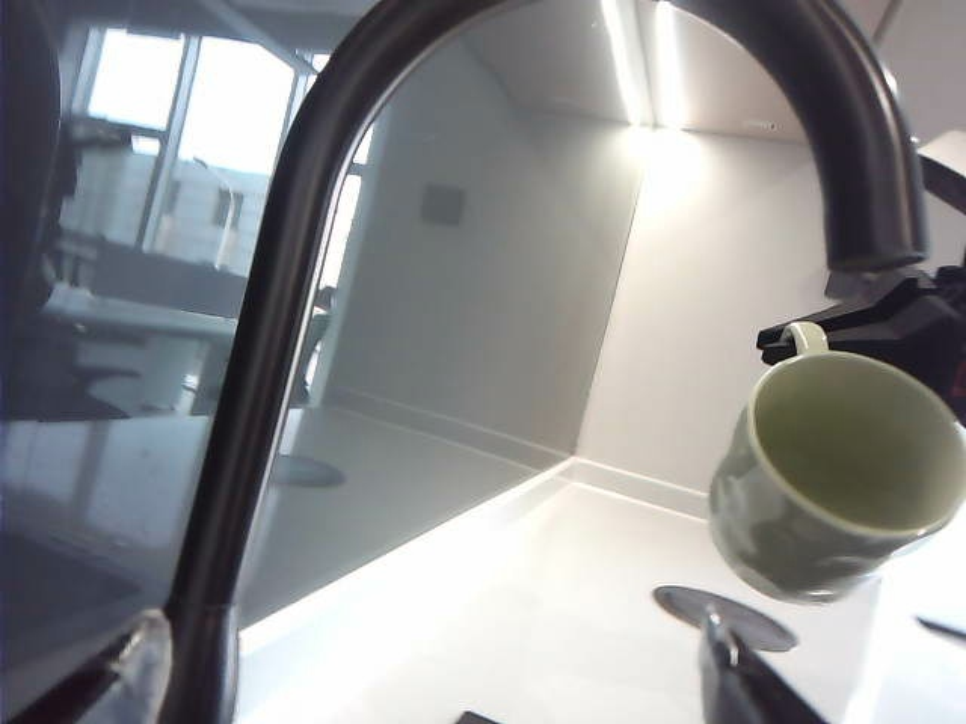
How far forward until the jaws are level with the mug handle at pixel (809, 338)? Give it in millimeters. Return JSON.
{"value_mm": 251}
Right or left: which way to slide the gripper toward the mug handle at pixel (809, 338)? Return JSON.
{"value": "right"}
